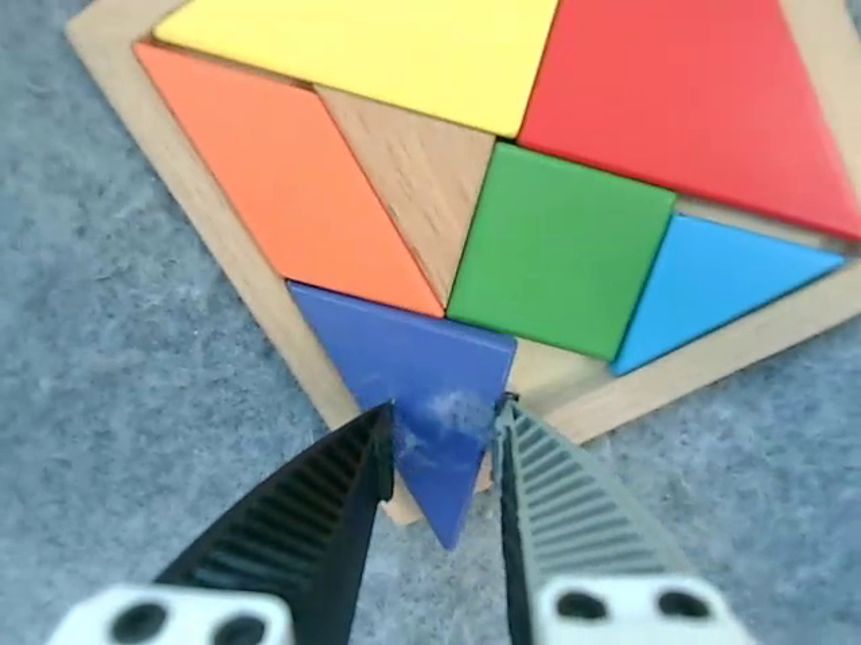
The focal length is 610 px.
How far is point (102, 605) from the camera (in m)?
0.072
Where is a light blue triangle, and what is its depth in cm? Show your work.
Location: (713, 276)
Opposite edges: (679, 215), (730, 320)
Size in the image = √((730 − 679)² + (320 − 215)²) = 117 px
Actual size ≈ 2.4 cm
Depth = focal length × actual size / size in the image = 610 × 2.4 / 117 = 12.5 cm
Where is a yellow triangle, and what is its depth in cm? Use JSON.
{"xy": [392, 46], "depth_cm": 10.7}
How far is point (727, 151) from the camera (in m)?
0.109
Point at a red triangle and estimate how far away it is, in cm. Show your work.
Location: (686, 94)
Opposite edges: (546, 45), (826, 123)
Size in the image = √((826 − 546)² + (123 − 45)²) = 291 px
Actual size ≈ 5.1 cm
Depth = focal length × actual size / size in the image = 610 × 5.1 / 291 = 10.7 cm
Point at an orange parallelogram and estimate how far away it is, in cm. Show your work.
Location: (284, 176)
Opposite edges: (238, 213), (346, 144)
Size in the image = √((346 − 238)² + (213 − 144)²) = 128 px
Actual size ≈ 2.5 cm
Depth = focal length × actual size / size in the image = 610 × 2.5 / 128 = 11.9 cm
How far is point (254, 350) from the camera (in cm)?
13.5
